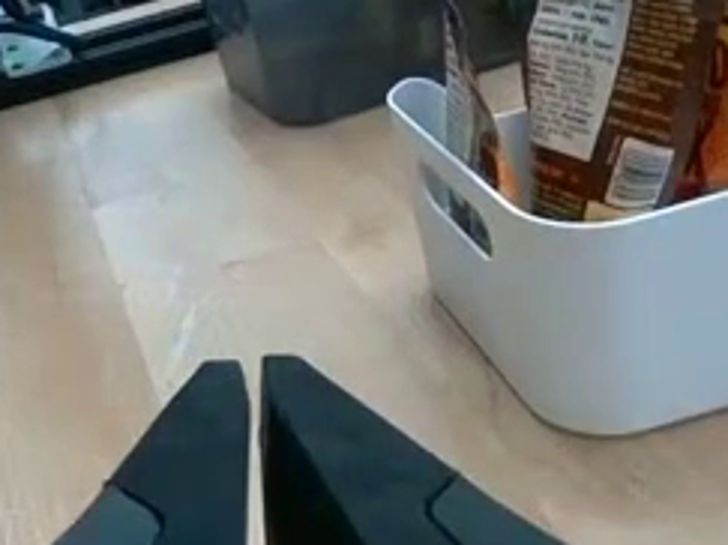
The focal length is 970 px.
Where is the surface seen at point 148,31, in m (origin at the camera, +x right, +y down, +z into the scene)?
(-0.168, -0.189, 0.738)

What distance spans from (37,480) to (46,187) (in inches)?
10.03

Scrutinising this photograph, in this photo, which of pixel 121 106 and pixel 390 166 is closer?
pixel 390 166

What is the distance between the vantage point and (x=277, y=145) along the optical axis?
0.556 m

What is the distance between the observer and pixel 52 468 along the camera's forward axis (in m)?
0.335

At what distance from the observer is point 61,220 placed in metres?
0.505

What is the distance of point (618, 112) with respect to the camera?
0.365m

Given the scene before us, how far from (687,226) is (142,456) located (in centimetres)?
22.7

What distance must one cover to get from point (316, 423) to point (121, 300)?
14.03 inches

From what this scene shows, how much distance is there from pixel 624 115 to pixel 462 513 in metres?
0.310

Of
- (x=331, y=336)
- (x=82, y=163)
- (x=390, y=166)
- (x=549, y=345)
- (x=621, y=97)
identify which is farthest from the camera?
(x=82, y=163)

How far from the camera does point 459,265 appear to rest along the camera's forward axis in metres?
0.355

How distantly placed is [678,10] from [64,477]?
0.260 m

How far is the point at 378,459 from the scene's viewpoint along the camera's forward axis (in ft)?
0.268

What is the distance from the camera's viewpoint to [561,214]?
38.5 cm

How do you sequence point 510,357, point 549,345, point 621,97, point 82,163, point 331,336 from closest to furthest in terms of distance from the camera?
point 549,345 < point 510,357 < point 621,97 < point 331,336 < point 82,163

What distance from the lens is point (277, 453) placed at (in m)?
0.089

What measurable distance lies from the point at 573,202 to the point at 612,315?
97 mm

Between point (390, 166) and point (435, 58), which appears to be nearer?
point (390, 166)

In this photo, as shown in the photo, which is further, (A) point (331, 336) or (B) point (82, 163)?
(B) point (82, 163)

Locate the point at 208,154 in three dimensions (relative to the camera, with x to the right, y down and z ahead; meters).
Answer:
(-0.091, -0.068, 0.556)

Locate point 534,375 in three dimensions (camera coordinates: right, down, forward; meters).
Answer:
(0.051, 0.032, 0.325)

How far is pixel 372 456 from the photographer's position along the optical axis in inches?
3.24
